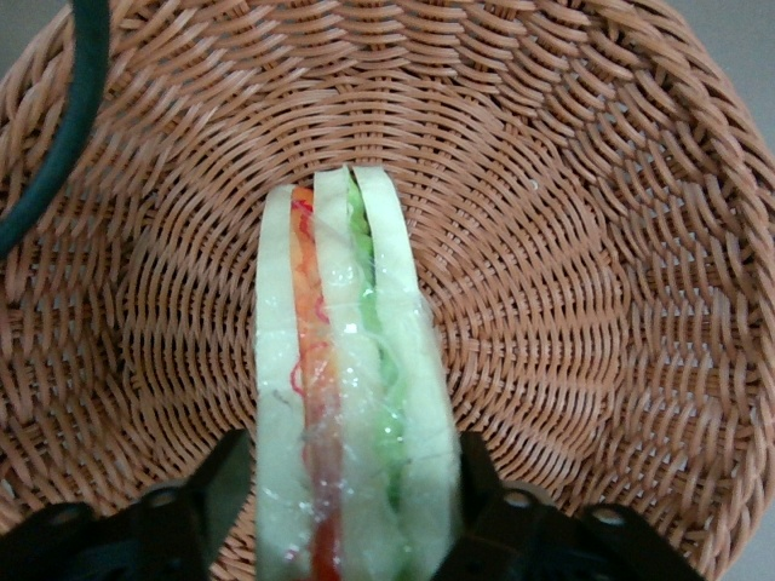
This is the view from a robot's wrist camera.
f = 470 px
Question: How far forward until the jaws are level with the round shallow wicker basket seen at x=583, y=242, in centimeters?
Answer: 4.2 centimeters.

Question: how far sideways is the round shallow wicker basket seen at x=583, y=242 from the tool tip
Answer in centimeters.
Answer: 9.2 centimeters to the right.

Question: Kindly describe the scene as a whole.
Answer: The view looks down into a round, brown woven basket, with a sandwich in clear wrapping positioned between two black gripper jaws. The sandwich has pale bread with orange-red and green layers of filling. A dark green curved object, possibly a handle or tube, crosses the upper left, and a grey surface is visible beyond the rim.

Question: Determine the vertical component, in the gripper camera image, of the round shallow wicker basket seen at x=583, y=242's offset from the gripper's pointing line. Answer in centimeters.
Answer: 6.9 centimeters up.

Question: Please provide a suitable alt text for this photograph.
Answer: A gripper holds a plastic-wrapped sandwich over a round woven basket.

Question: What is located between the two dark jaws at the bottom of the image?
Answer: A wrapped sandwich

